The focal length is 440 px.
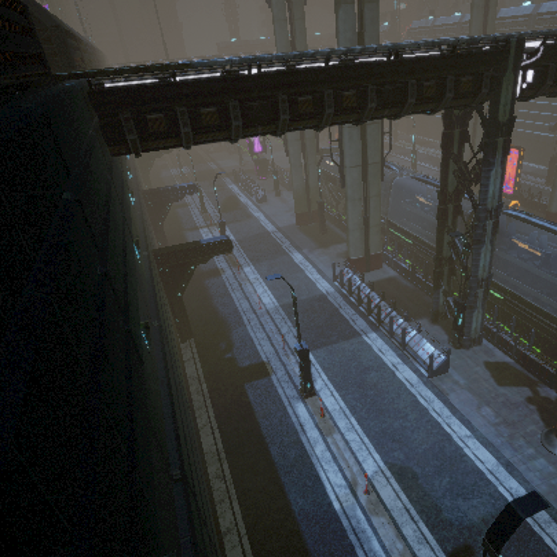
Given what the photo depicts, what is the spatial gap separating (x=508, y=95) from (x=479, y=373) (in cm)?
1058

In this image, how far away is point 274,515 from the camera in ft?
43.2

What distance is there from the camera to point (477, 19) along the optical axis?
114 feet

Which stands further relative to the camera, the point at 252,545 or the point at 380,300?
the point at 380,300

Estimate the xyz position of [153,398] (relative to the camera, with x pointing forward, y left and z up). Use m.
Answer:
(8.52, 2.36, -2.33)

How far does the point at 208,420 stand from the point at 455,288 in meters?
15.3

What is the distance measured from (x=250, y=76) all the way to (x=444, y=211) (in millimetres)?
10761

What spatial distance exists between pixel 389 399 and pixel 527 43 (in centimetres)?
1497

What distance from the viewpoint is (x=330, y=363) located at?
19.9 metres

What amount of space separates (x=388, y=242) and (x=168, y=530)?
29310 mm

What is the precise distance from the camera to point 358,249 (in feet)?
88.7

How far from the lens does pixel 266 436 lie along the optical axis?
53.5 ft

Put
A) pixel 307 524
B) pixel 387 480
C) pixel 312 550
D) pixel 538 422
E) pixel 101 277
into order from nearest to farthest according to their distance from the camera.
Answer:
pixel 101 277
pixel 312 550
pixel 307 524
pixel 387 480
pixel 538 422

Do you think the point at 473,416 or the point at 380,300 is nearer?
the point at 473,416

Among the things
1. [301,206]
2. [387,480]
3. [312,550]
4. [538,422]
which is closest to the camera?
[312,550]

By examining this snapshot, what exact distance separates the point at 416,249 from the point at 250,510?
19246mm

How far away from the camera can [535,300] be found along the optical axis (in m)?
19.0

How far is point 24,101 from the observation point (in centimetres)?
612

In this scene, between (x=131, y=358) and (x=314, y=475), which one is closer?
(x=131, y=358)

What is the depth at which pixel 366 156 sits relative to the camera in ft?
81.4

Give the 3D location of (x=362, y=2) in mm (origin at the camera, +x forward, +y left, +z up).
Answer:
(22398, -4111, 12776)

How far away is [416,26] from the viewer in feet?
209

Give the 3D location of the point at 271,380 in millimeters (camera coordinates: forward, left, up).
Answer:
(19399, 268, -4620)
